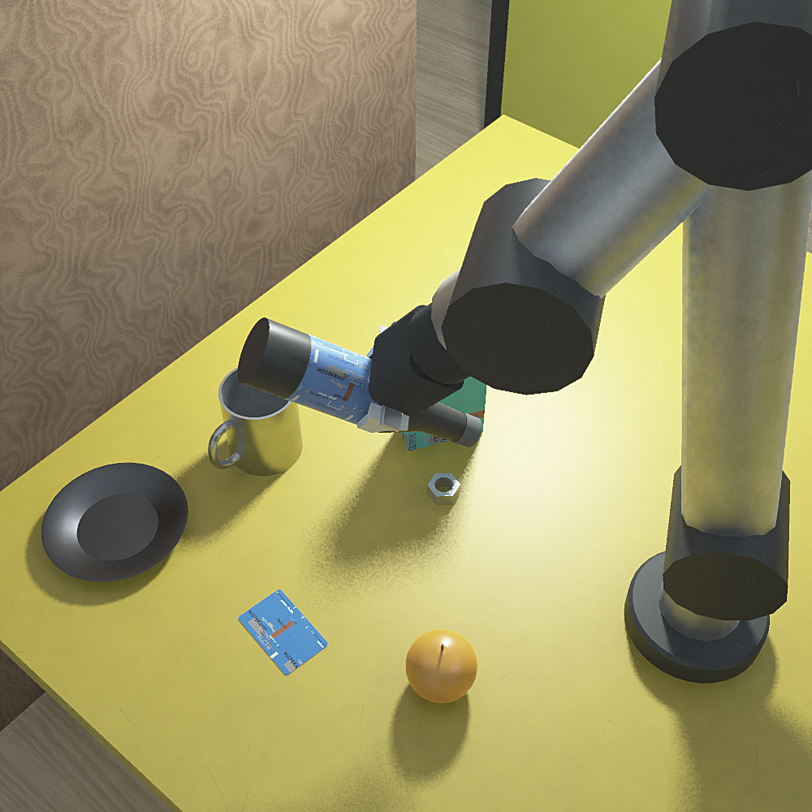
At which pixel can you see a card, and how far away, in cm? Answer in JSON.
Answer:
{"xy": [282, 632], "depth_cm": 108.2}

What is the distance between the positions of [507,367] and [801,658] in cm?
53.0

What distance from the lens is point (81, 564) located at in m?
1.12

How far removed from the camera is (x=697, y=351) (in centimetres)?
77.4

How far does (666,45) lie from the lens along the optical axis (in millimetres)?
627

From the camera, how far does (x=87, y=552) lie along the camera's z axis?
1142 millimetres

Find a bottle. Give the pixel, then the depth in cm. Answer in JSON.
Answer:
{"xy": [332, 381], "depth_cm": 90.1}

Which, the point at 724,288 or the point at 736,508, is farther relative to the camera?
the point at 736,508

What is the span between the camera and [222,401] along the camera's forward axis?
1177 mm

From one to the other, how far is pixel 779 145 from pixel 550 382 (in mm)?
228

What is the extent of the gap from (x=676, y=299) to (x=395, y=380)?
0.68 metres

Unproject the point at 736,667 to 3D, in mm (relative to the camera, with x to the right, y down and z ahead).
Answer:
(323, 255, 1028)

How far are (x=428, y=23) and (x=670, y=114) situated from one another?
9.379 feet

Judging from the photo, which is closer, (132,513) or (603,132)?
(603,132)

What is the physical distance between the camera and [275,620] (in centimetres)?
109.1

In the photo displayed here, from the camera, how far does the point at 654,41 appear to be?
2.28 metres

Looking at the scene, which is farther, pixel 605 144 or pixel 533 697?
pixel 533 697

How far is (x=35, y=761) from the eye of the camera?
173.6 centimetres

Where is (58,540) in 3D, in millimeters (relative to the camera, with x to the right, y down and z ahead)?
(-376, 146, 1142)
